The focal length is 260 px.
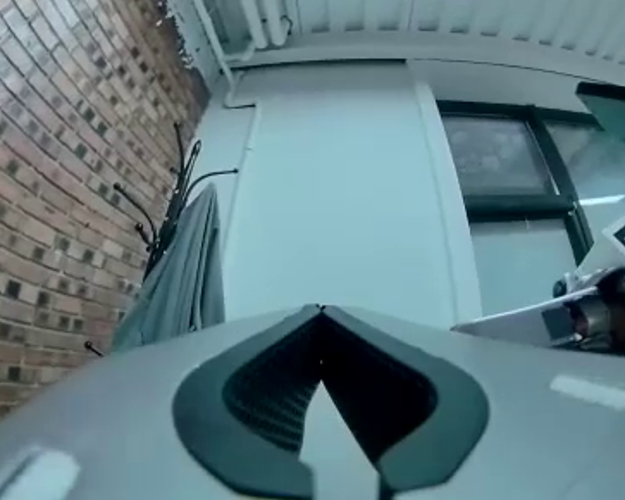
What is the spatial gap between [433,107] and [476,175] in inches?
22.08

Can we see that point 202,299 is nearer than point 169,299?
No

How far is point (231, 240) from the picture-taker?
42.57 inches

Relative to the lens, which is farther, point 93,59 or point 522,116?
point 522,116

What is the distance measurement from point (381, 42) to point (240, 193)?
1.259 meters

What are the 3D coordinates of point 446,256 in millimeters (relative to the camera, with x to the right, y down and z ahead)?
(525, 41, 973)

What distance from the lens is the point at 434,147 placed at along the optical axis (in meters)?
1.105

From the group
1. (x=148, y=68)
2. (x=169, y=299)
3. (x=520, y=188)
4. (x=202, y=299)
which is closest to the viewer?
(x=169, y=299)

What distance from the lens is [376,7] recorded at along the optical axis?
111.6 centimetres

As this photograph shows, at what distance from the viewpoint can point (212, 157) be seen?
1.235 metres

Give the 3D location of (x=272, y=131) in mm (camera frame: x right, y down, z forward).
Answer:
(-212, -609, 1251)

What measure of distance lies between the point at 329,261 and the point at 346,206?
9.77 inches

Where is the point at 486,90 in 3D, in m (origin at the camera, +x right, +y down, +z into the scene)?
(1.312, -1.109, 1.459)

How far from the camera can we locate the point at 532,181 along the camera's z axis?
4.583ft

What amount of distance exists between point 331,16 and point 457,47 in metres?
0.836

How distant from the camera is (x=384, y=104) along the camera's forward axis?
4.063 feet

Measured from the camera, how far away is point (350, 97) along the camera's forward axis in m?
1.275

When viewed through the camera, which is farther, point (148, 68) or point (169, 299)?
point (148, 68)

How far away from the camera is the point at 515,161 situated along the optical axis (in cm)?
144.9

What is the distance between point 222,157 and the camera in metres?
1.229

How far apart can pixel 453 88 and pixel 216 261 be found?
6.304 ft

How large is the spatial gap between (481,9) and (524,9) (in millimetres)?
324

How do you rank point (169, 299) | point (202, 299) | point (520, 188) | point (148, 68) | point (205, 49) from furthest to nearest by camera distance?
point (520, 188) > point (205, 49) > point (148, 68) > point (202, 299) > point (169, 299)
